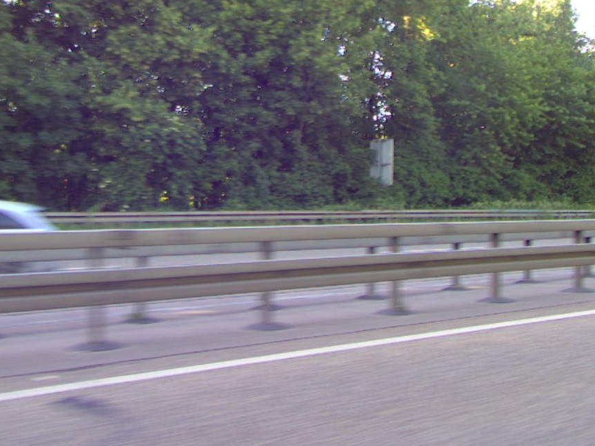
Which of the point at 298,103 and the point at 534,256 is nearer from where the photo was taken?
the point at 534,256

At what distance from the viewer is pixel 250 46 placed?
2741 cm

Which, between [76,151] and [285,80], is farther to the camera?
[285,80]

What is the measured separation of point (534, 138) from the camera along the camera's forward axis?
40.2 meters

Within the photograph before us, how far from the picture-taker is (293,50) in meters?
26.4

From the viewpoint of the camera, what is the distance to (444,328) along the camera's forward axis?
7.19m

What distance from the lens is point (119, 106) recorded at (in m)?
23.2

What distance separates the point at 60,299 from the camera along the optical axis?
5658 millimetres

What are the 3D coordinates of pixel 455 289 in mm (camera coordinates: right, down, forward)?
(2307, 940, 10893)

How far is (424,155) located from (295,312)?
27543 mm

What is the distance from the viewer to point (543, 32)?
4477cm

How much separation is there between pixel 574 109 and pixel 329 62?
686 inches

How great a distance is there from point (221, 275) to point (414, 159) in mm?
28318

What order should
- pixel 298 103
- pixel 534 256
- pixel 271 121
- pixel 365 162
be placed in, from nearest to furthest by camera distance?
pixel 534 256 < pixel 298 103 < pixel 271 121 < pixel 365 162

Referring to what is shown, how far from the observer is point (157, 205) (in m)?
21.9

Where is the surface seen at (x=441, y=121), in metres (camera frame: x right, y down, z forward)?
(7.61, -5.35, 38.53)

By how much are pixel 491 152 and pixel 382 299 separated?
29.0 m

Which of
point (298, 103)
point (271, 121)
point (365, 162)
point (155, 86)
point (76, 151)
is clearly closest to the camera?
point (76, 151)

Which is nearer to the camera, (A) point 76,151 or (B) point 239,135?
(A) point 76,151

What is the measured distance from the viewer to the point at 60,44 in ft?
82.6

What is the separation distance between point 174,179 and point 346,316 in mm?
17637

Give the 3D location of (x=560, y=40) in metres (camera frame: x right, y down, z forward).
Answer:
(15.09, -10.32, 42.58)

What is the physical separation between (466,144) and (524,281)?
2535 cm
